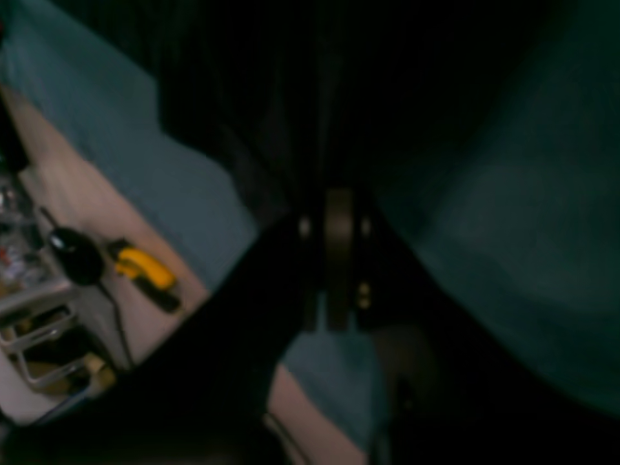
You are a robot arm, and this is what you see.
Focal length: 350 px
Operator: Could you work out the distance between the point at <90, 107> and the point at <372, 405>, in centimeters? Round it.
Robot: Around 29 cm.
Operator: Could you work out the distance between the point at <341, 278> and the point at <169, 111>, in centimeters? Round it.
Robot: Around 16 cm.
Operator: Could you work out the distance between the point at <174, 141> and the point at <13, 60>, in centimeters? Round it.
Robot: Around 27 cm.
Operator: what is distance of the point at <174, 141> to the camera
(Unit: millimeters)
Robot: Around 215 mm.
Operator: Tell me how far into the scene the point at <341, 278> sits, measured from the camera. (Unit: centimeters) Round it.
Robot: Around 9 cm.
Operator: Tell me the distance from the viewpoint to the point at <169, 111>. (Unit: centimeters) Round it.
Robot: Around 20 cm.
